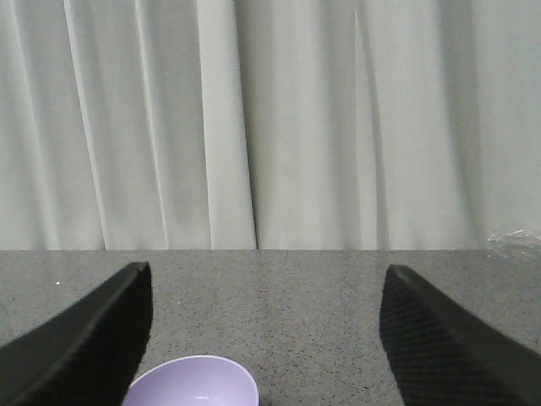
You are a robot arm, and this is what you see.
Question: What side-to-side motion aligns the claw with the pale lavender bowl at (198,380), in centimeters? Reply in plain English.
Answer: 7.3 cm to the left or so.

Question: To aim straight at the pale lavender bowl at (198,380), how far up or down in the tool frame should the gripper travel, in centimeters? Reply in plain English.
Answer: Roughly 27.4 cm down.

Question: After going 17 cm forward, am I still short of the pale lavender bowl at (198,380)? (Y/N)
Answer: Y

